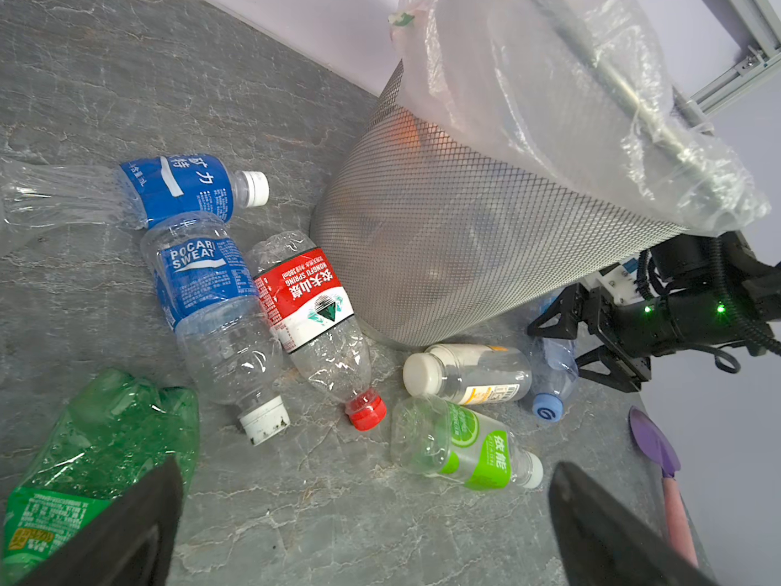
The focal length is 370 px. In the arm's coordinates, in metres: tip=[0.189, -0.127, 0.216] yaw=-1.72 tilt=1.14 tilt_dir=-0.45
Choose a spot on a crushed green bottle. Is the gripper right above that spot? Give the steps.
Crushed green bottle: at (125, 425)
Spot straight below the gripper: (176, 524)
Gap right in the picture ≈ -0.046 m
Gap up in the picture ≈ 0.044 m
Picture right, in the arm's axes = (cos(yaw), sin(yaw)) = (cos(-1.72), sin(-1.72)) = (-0.149, -0.989)
Picture up, in the arm's axes = (-sin(yaw), cos(yaw)) = (0.989, -0.149)
Move = gap right × picture right + gap up × picture up = -0.046 × (-0.149, -0.989) + 0.044 × (0.989, -0.149) = (0.050, 0.039) m
New position = tip + move = (0.189, -0.127) + (0.050, 0.039) = (0.239, -0.088) m
Distance to move = √(0.050² + 0.039²) = 0.063 m
Lined up (within 0.02 m)? 0.063 ≥ 0.02, so no
